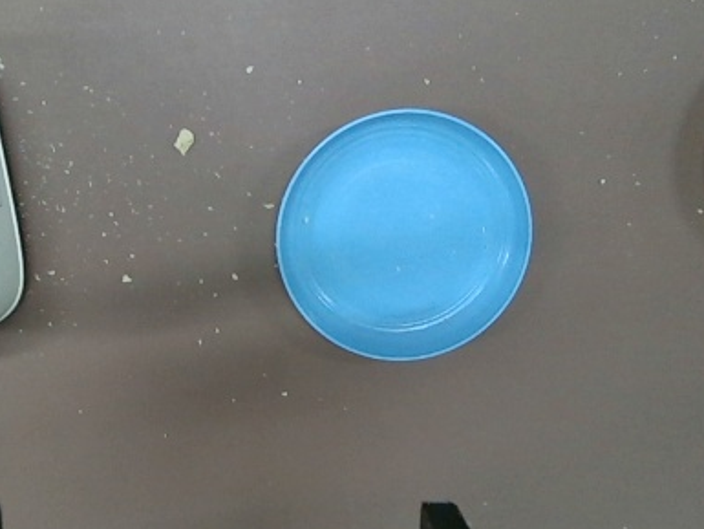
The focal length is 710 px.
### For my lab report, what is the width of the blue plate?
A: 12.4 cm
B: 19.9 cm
B: 19.9 cm

